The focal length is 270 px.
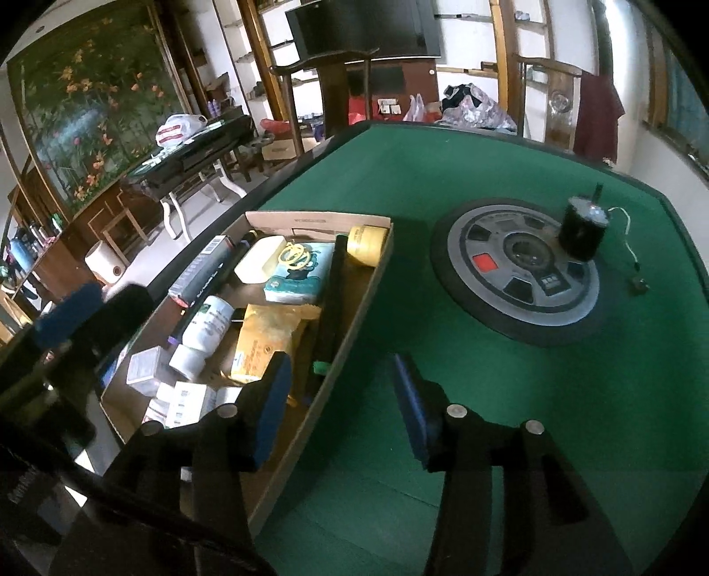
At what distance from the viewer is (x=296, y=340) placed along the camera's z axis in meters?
0.191

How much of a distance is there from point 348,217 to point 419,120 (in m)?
1.679

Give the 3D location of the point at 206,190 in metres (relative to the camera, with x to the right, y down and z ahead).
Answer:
(-1.232, -0.935, 2.177)

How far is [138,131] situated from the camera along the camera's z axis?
1.796 meters

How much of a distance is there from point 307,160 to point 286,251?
1.037 ft

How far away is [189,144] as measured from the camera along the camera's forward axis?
1204 mm

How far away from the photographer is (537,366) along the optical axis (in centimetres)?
16.5

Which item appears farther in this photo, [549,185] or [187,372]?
[549,185]

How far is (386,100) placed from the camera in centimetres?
180.9

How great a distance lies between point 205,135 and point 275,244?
1.491 metres

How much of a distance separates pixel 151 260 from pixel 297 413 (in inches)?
90.19

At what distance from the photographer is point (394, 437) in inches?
6.33

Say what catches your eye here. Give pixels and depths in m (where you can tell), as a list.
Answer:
- round grey disc (519, 266): 0.228 m
- green table (443, 169): 0.383 m
- long black marker (333, 301): 0.211 m
- black cylinder (583, 231)

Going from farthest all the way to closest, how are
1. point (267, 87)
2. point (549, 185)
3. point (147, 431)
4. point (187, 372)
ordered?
point (267, 87) > point (549, 185) > point (187, 372) > point (147, 431)

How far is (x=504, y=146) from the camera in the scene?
42.5 centimetres

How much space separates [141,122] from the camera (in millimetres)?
1775

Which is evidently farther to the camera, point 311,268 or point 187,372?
point 311,268

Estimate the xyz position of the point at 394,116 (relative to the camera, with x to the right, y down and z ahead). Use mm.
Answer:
(427, -1397, 1816)
